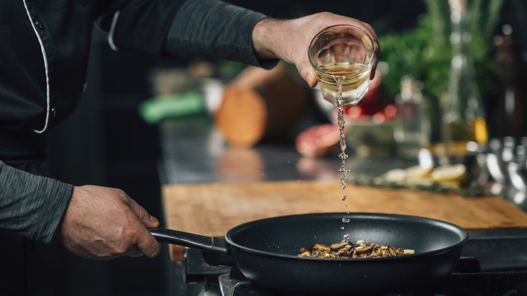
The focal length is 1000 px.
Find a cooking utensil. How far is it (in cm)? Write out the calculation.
Location: (332, 275)
Endpoints: (153, 234), (459, 253)
Apparent span = √((459 − 153)² + (253 − 234)²) = 307 px
Actual span ≈ 35.3 cm
Depth = focal length × actual span / apparent span = 1000 × 35.3 / 307 = 115.0 cm
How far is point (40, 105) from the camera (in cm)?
143.4
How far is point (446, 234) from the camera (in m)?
1.21
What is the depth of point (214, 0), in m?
1.60
